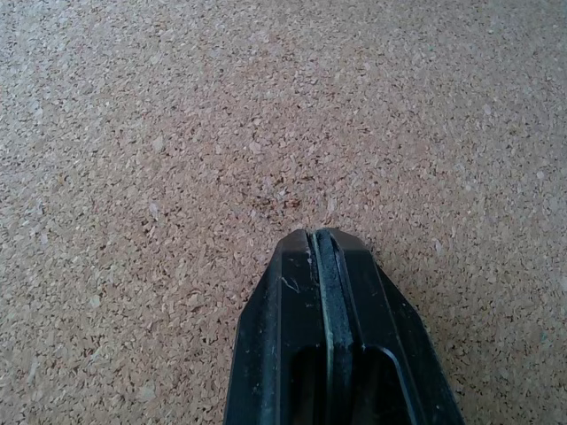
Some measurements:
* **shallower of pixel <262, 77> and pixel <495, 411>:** pixel <495, 411>
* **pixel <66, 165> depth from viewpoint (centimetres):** 11.3
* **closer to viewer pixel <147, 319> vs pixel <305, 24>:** pixel <147, 319>
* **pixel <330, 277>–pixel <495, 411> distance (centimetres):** 6.3
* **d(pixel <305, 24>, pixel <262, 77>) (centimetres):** 3.3
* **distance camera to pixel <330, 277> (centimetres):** 7.4
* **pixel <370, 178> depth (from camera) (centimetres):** 11.5
